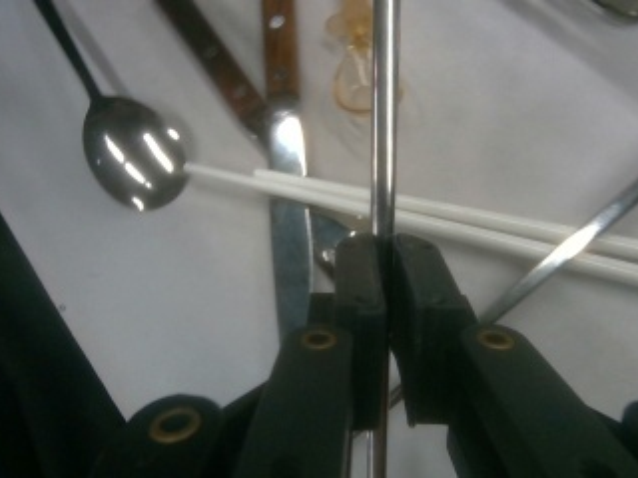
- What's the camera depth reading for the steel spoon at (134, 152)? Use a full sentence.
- The camera is separated from the steel spoon at (134, 152) by 7.1 inches.
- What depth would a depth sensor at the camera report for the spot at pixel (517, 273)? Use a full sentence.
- The spot at pixel (517, 273) is at a depth of 5.8 inches.
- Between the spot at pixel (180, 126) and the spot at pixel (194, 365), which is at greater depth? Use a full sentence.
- Between the spot at pixel (180, 126) and the spot at pixel (194, 365), the greater distance from the camera belongs to the spot at pixel (180, 126).
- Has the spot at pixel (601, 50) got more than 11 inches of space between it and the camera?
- No
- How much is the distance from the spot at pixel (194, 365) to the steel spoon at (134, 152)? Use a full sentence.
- Going straight from the spot at pixel (194, 365) to the steel spoon at (134, 152) covers 3.5 inches.
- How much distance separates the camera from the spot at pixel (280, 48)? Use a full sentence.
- The picture puts the spot at pixel (280, 48) at a depth of 7.2 inches.
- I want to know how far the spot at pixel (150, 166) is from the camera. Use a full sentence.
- Measured from the camera, the spot at pixel (150, 166) is 7.1 inches away.
